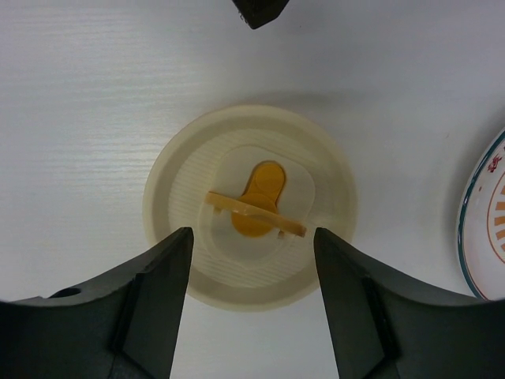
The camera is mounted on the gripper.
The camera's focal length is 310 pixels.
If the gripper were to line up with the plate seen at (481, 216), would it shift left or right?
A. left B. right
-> B
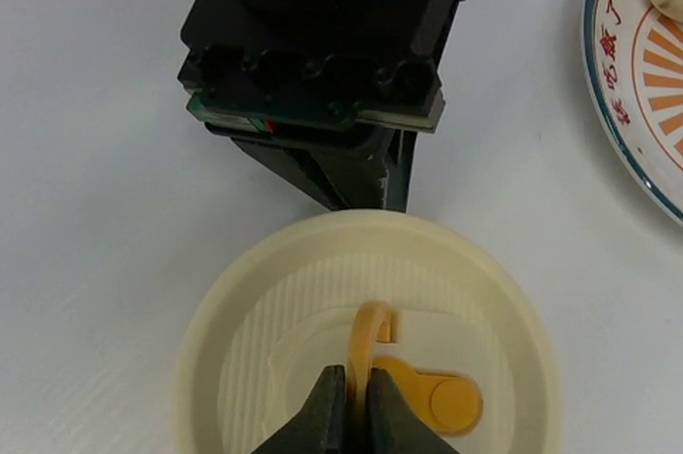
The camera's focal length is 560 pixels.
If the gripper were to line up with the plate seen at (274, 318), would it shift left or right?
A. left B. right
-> A
